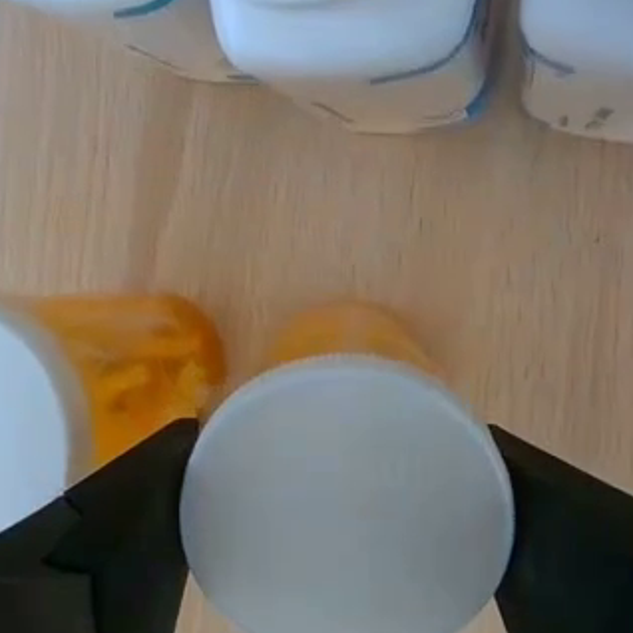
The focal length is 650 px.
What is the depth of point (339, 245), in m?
0.147
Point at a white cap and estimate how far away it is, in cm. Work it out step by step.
Pixel: (347, 496)
Opposite edges: (182, 510), (512, 510)
Span in pixels = 512 - 182 = 330 px
Physical span ≈ 4.3 cm
Depth = focal length · physical span / span in pixels = 650 · 4.3 / 330 = 8.5 cm
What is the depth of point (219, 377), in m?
0.161
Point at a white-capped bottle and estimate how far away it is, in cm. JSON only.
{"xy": [148, 10], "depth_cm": 9.7}
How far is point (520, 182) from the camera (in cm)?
13.3
